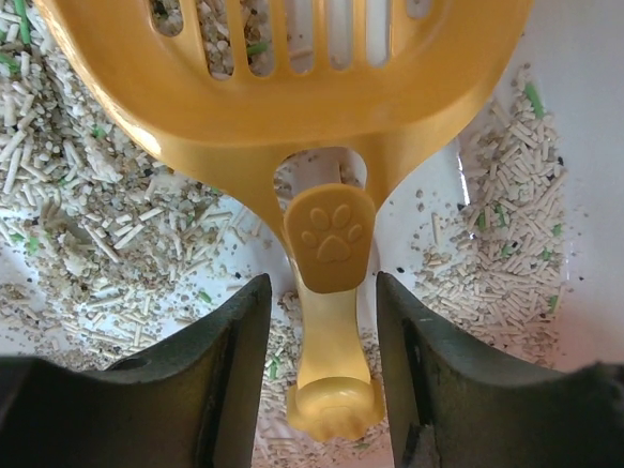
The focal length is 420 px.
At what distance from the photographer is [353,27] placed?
11.3 cm

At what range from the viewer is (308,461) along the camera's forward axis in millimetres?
211

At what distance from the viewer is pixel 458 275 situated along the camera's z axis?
0.155m

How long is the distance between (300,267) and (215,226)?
57mm

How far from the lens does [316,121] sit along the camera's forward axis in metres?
0.103

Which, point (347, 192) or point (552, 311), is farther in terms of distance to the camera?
point (552, 311)

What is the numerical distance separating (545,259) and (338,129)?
10.0 centimetres

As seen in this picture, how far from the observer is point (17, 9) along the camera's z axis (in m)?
0.111

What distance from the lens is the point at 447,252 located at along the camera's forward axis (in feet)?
0.495

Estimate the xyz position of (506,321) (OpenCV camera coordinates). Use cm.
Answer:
(7.8, 3.5, 16.5)

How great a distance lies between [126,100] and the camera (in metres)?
0.092

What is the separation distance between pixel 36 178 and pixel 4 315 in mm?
72

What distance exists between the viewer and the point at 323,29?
0.113 m

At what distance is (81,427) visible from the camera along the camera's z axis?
0.137 feet

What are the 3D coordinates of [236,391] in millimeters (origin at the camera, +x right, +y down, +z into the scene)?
(-17, 36, 95)

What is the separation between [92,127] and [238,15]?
52 millimetres

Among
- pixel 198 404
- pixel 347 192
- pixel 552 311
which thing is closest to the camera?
pixel 198 404

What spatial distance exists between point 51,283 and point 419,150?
0.444ft

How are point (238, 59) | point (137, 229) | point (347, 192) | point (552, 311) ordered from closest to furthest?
point (347, 192) → point (238, 59) → point (137, 229) → point (552, 311)

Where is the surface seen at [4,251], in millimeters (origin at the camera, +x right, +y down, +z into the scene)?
(-113, 6, 158)

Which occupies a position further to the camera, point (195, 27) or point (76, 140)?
point (76, 140)

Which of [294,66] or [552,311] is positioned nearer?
[294,66]
